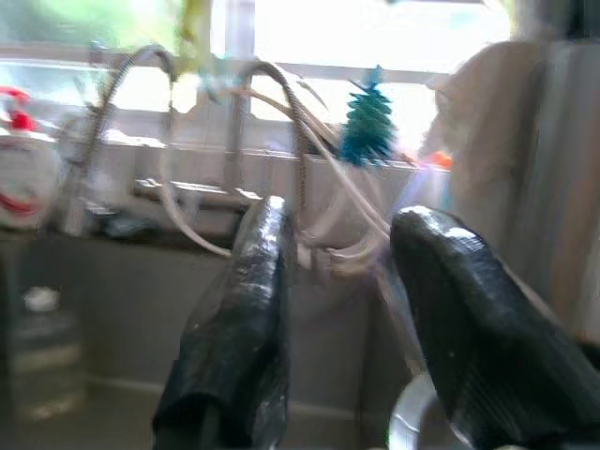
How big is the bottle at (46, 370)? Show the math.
Real span ≈ 17.4 cm
Edges: (41, 287), (49, 417)
Apparent span = √((49 - 41)² + (417 - 287)²) = 130 px
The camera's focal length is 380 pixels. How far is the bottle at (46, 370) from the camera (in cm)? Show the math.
Distance from the camera = focal length × real span / apparent span = 380 × 17.4 / 130 = 50.9 cm
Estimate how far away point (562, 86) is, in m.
0.289
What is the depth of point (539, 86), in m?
0.326
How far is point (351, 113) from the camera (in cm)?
37.7
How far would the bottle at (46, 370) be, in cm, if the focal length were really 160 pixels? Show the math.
Distance from the camera = focal length × real span / apparent span = 160 × 17.4 / 130 = 21.4 cm
